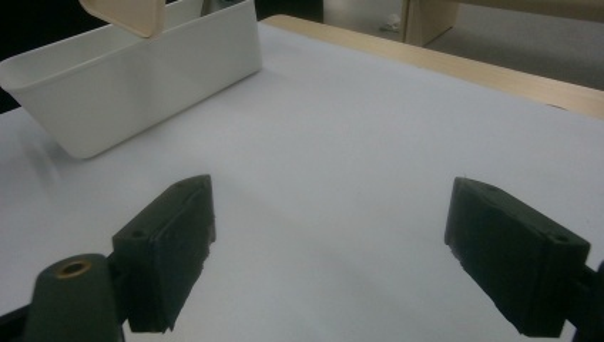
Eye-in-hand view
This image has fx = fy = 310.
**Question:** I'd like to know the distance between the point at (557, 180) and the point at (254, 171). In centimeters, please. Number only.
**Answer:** 25.5

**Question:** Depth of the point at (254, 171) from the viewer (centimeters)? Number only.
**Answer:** 29.4

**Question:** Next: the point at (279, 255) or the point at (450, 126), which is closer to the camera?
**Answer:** point at (279, 255)

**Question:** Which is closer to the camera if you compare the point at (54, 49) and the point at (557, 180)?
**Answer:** point at (557, 180)

